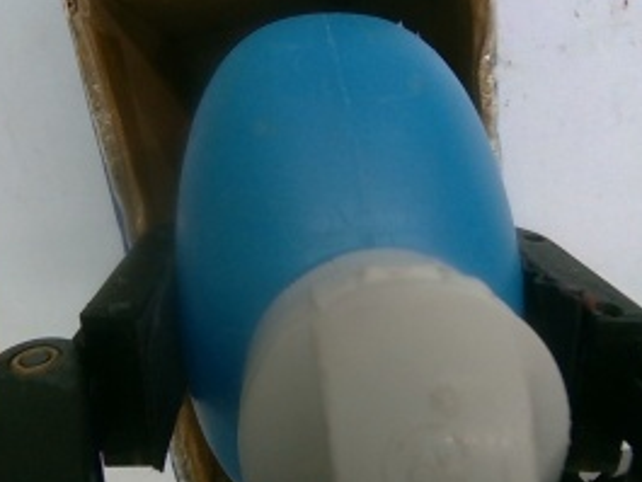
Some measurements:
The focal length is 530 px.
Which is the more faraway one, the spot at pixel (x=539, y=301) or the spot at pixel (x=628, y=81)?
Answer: The spot at pixel (x=628, y=81).
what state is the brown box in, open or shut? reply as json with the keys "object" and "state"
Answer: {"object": "brown box", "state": "open"}
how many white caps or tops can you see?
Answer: just one
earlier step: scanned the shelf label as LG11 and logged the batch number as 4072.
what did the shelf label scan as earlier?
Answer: the shelf label scanned as LG11.
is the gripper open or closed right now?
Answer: open, jaws apart
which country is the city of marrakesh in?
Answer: marrakesh is in morocco.
